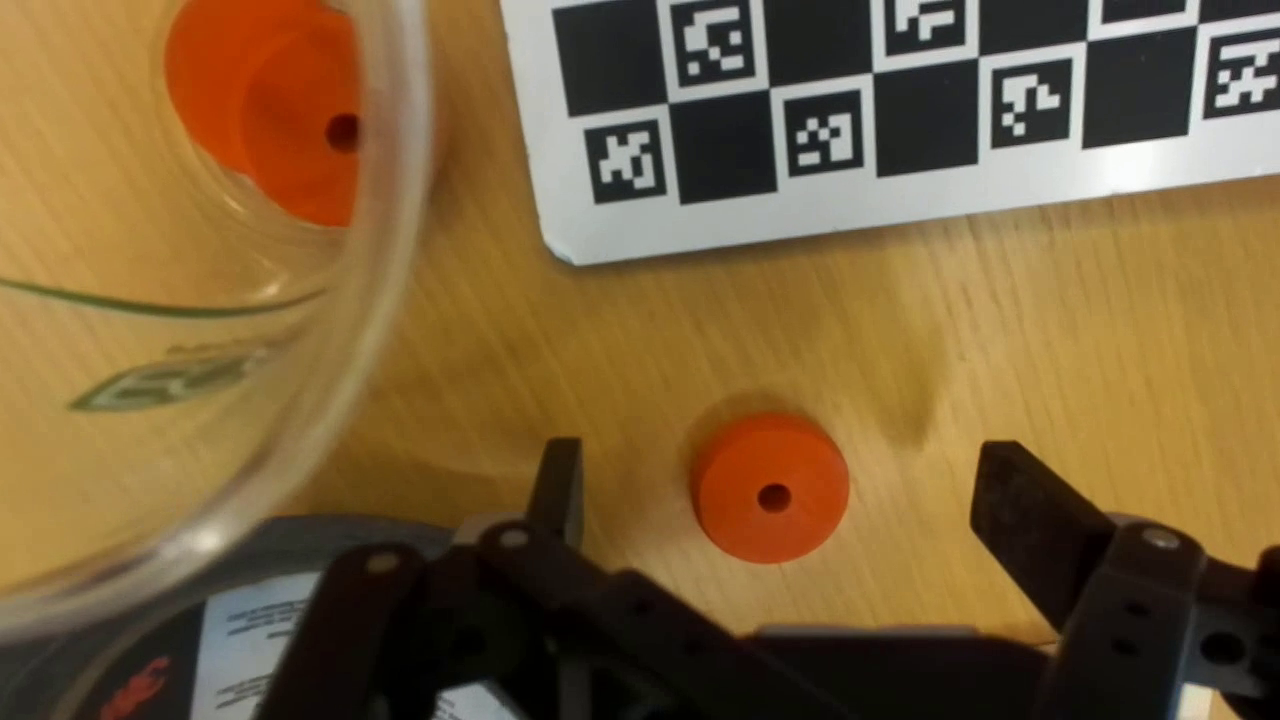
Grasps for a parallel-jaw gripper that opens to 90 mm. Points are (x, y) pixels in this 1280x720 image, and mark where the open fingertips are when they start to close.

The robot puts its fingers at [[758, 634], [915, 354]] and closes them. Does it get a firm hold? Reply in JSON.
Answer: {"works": false, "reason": "slips"}

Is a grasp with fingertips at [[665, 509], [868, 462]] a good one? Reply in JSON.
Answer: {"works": true}

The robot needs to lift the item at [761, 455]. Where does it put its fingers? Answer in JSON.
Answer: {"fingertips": [[652, 522], [883, 434]]}

